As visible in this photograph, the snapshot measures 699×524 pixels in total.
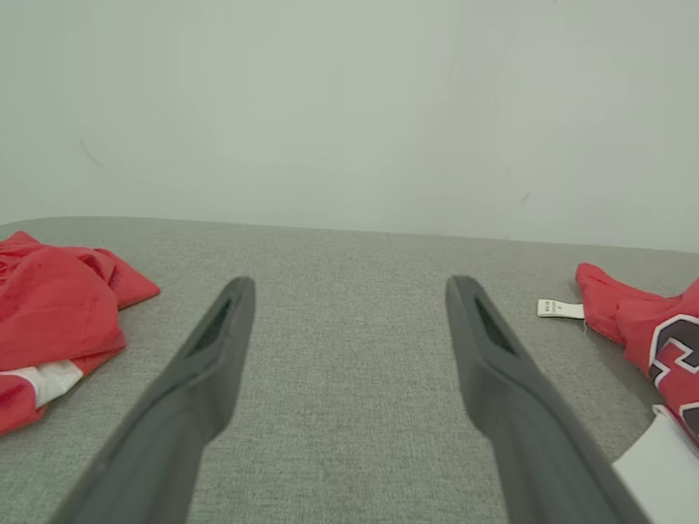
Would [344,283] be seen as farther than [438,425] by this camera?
Yes

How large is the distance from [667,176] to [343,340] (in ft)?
1.821

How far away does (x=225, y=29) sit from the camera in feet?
1.708

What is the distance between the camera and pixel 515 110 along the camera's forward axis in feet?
1.893

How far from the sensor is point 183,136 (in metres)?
0.566

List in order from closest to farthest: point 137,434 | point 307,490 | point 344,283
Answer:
point 137,434
point 307,490
point 344,283

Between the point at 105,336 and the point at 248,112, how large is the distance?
37.5 centimetres

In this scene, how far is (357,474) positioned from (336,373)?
62 millimetres

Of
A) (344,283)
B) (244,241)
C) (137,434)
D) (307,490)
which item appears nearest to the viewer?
(137,434)

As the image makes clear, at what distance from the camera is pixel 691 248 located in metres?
0.668

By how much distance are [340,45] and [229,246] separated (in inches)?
11.04

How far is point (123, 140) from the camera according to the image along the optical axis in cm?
56.4

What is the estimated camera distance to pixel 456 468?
22.4 cm

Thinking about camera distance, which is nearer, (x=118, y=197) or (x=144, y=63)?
(x=144, y=63)

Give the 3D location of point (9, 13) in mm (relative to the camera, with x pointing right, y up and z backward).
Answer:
(-373, 273, -500)

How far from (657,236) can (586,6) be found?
32.0 cm

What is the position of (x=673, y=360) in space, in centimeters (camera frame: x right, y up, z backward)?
(17.0, -5.2, -25.6)

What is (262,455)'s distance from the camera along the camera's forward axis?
0.221m

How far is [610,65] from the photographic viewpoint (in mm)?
561

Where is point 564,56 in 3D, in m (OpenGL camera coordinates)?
(0.249, 0.239, -0.554)

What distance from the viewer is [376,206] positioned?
617mm

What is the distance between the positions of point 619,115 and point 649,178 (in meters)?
0.098

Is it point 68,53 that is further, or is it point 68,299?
point 68,53
